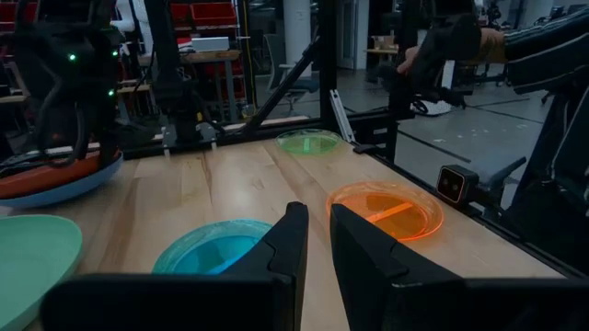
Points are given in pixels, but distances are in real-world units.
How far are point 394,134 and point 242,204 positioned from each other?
23.34 inches

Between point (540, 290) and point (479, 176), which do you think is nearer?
point (540, 290)

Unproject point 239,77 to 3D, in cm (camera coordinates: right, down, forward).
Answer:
(-77.9, -124.3, 407.6)

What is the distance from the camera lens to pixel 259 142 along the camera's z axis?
75.9 centimetres

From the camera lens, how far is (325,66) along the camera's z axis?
0.76 m

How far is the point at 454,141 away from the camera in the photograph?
345.2cm

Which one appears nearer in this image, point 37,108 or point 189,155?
point 37,108

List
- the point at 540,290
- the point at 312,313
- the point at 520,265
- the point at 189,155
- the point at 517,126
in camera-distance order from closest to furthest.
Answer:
the point at 540,290 → the point at 312,313 → the point at 520,265 → the point at 189,155 → the point at 517,126

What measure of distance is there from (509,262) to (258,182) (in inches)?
15.28

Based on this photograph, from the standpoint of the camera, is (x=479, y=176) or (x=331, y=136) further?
(x=331, y=136)

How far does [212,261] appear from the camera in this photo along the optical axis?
35.8cm

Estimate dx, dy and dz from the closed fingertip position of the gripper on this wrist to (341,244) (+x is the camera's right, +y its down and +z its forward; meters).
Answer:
(0.003, 0.003, -0.021)

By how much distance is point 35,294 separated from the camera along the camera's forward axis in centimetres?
31.7

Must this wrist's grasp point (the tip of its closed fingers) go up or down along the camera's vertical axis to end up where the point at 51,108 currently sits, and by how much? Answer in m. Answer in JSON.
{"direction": "up", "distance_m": 0.095}

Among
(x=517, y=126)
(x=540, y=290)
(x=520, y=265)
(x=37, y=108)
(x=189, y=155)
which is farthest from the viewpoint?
(x=517, y=126)

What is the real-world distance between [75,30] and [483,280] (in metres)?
0.49

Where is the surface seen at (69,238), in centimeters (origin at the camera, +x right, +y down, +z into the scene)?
(-28.0, 8.7, 36.3)

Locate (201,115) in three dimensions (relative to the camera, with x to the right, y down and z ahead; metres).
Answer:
(-0.239, -0.133, 0.746)

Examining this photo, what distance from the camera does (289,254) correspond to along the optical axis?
0.07 metres

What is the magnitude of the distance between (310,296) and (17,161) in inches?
28.37

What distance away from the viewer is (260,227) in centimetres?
39.8

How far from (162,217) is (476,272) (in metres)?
0.42

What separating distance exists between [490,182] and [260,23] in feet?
16.20

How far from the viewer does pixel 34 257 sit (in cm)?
36.4

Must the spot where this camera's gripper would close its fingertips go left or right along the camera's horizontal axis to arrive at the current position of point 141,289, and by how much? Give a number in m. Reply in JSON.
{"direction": "left", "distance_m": 0.028}

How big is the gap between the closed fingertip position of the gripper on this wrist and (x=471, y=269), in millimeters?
305

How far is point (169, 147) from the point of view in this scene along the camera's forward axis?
695 millimetres
